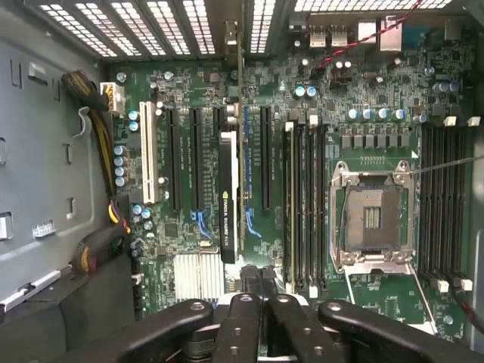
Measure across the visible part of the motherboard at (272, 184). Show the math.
Physical size ≈ 31.5 cm
Edges: (117, 183), (468, 187)
Size in the image = √((468 − 117)² + (187 − 183)²) = 351 px
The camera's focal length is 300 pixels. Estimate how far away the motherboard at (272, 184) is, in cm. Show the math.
Distance from the camera = focal length × physical size / size in the image = 300 × 31.5 / 351 = 26.9 cm
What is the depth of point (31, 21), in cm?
17.2
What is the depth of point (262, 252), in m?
0.271
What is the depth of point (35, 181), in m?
0.175
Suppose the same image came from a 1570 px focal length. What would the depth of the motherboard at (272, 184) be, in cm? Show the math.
Distance from the camera = focal length × physical size / size in the image = 1570 × 31.5 / 351 = 140.9 cm
